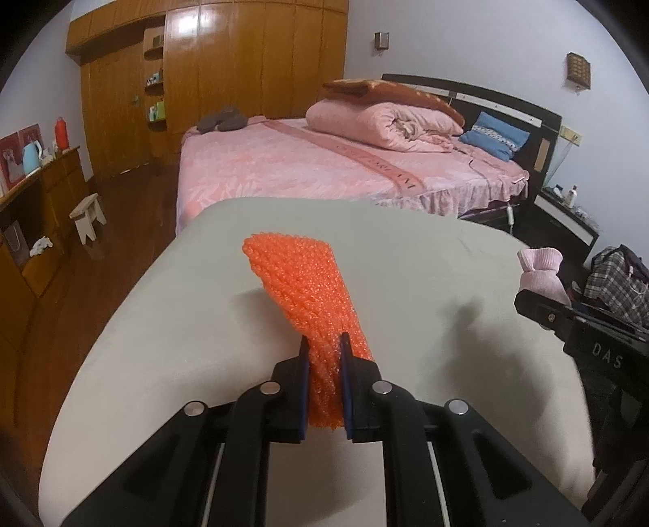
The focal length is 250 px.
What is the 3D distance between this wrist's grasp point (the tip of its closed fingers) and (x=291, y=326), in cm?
9.3

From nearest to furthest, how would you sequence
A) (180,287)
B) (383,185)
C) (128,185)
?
(180,287), (383,185), (128,185)

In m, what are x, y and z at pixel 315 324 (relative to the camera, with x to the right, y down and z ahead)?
(-0.005, 0.024, 0.123)

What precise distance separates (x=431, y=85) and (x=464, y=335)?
242.7cm

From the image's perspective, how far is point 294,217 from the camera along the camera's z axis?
0.35 m

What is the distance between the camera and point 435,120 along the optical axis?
0.98 m

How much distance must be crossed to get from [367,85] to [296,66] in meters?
2.39

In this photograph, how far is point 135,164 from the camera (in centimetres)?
235.0

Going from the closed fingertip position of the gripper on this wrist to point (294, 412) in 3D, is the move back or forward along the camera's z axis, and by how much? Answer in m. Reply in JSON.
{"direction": "back", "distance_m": 0.060}

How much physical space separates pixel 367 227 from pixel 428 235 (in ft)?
0.31

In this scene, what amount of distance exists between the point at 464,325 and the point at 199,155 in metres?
1.06

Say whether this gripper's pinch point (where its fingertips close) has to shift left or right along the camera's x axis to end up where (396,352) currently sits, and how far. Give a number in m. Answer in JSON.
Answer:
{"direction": "right", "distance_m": 0.063}

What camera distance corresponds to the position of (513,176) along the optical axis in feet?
3.56

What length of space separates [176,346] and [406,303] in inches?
8.93

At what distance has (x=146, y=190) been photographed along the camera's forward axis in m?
1.83

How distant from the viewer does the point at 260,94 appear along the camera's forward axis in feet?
7.61

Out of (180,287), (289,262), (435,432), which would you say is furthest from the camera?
(180,287)

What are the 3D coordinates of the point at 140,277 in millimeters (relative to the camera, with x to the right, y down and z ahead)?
(-944, 3, 1024)

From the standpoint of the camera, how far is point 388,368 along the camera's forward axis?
0.626 feet

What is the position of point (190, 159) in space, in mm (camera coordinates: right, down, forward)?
(-530, -462, 806)

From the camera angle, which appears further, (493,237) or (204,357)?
(493,237)

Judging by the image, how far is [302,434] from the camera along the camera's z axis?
6.6cm

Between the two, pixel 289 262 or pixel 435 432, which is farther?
pixel 289 262

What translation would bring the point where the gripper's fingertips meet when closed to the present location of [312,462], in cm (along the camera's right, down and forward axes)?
(-0.7, 8.9, 0.1)

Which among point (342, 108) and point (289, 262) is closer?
point (289, 262)

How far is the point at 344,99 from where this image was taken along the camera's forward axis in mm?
968

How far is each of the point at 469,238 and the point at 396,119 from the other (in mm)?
859
